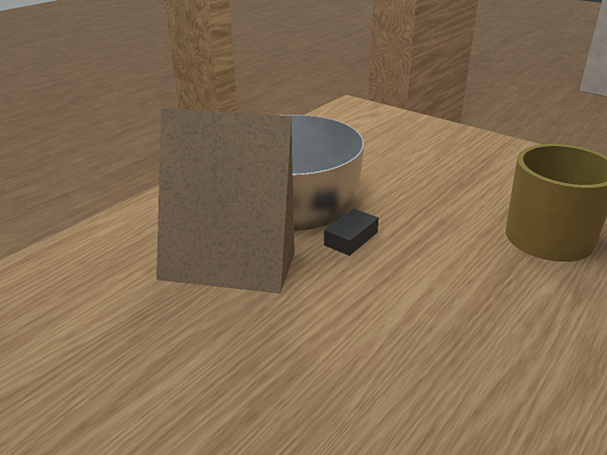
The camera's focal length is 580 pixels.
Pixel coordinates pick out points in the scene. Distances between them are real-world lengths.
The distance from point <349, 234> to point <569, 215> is 7.2 in.
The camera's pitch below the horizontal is 33 deg.
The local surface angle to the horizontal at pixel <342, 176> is 87 deg.
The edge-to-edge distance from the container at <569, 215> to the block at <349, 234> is 4.6 in.
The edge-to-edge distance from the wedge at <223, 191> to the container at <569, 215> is 7.7 in.
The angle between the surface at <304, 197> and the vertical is 6 deg.
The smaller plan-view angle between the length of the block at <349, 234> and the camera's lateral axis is 53 deg.
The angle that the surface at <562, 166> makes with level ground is 88 deg.
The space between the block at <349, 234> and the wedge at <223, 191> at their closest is 1.2 in.
